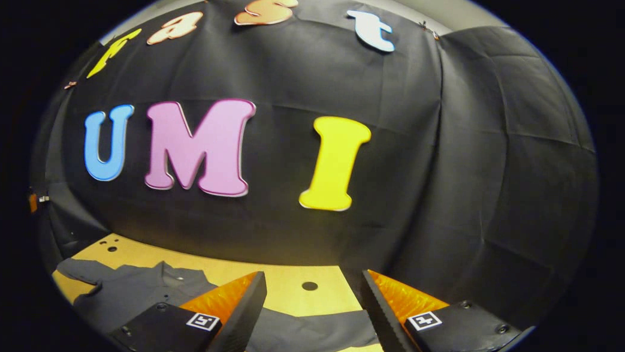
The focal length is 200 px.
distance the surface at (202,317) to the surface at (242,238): 57.8 centimetres
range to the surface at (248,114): 48.8 centimetres
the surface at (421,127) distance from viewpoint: 58.4 centimetres
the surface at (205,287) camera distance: 41.0 centimetres
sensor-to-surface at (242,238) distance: 58.0 centimetres
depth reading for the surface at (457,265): 38.9 centimetres
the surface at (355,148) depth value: 55.0 centimetres
